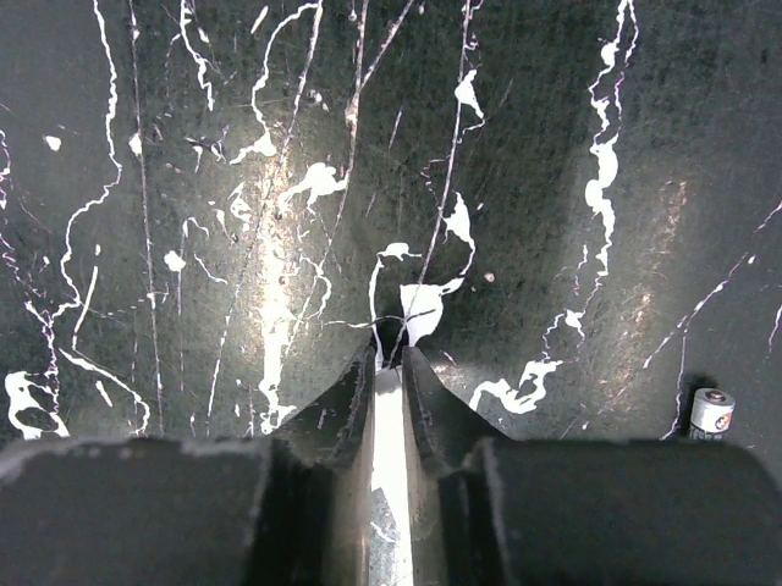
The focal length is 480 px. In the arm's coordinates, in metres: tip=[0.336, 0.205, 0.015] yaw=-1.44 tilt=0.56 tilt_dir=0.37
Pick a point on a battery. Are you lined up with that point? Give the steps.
Battery: pixel (712, 405)
Going straight down, the gripper lands at: (392, 352)
Error right in the picture ≈ 0.096 m
Error up in the picture ≈ -0.009 m
Picture right, in the arm's axes = (cos(yaw), sin(yaw)) = (cos(-1.44), sin(-1.44)) = (0.130, -0.991)
Picture up, in the arm's axes = (-sin(yaw), cos(yaw)) = (0.991, 0.130)
Move = error right · picture right + error up · picture up = 0.096 · (0.130, -0.991) + (-0.009) · (0.991, 0.130) = (0.004, -0.096) m
New position = tip + move = (0.336, 0.205) + (0.004, -0.096) = (0.340, 0.109) m
Length of the move = √(0.004² + (-0.096)²) = 0.096 m
Lined up (within 0.02 m)? 0.096 ≥ 0.02, so no
